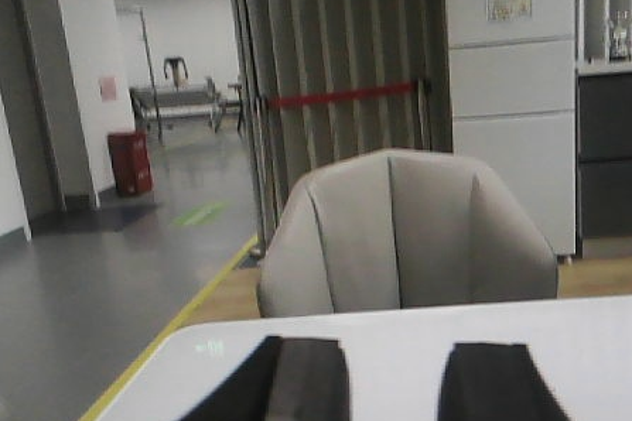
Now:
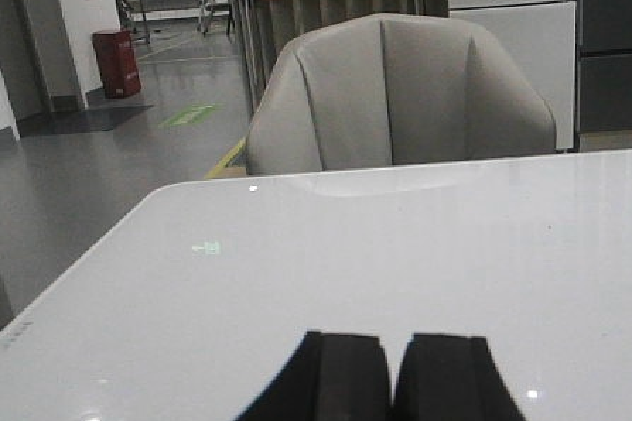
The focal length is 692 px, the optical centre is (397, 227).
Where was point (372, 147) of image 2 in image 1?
[380, 276]
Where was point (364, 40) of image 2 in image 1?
[372, 176]
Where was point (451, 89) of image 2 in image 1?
[456, 223]
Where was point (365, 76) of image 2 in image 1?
[373, 210]
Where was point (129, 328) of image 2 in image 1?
out of view
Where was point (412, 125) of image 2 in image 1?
[418, 256]
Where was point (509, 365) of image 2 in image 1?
out of view
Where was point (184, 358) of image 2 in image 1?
out of view
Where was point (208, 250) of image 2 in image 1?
hidden
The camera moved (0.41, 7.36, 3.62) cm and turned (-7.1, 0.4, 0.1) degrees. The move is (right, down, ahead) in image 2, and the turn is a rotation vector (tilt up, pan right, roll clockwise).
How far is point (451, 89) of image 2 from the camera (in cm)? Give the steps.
In image 1: (456, 223)
Lens distortion: small
With the camera's turn undone = (456, 223) rotated by (7.1, -0.4, -0.1) degrees = (452, 137)
Parallax in y = 137 - 89 = 48 px
Pixels from centre = 137 - 227 = -90 px
Depth = (focal length * move down - pixels from centre * move ahead) / parallax = (692 * 7.36 - (-90) * 3.62) / 48 = (5093.12 - (-325.8)) / 48 = 5418.92 / 48 = 112.9 cm
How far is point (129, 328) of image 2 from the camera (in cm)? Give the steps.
In image 1: out of view, so can't triangulate
Estimated depth ~ 55.8 cm
